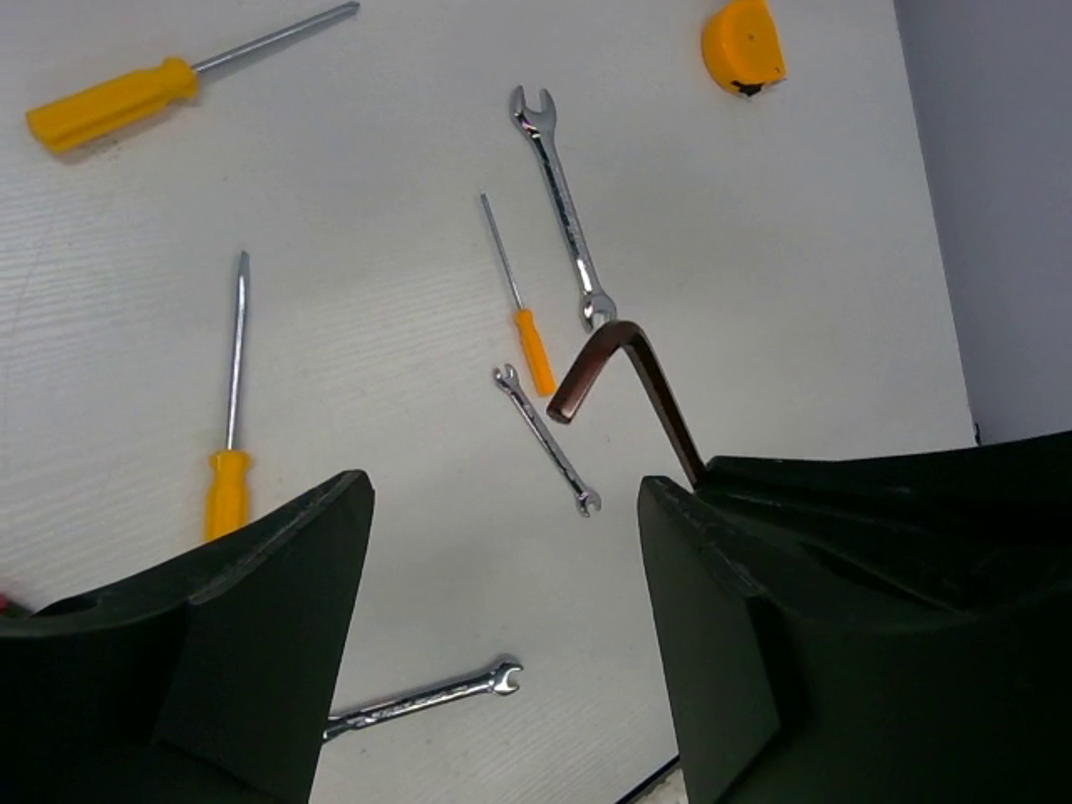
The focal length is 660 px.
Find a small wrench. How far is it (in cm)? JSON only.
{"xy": [505, 376], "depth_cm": 37.0}
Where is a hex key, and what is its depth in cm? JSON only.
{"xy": [615, 335], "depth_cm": 14.9}
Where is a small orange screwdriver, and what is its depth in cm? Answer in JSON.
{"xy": [538, 360], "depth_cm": 37.1}
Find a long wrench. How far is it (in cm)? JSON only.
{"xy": [496, 682], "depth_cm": 36.5}
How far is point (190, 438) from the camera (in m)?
0.293
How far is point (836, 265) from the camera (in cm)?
51.0
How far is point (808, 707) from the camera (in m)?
0.062
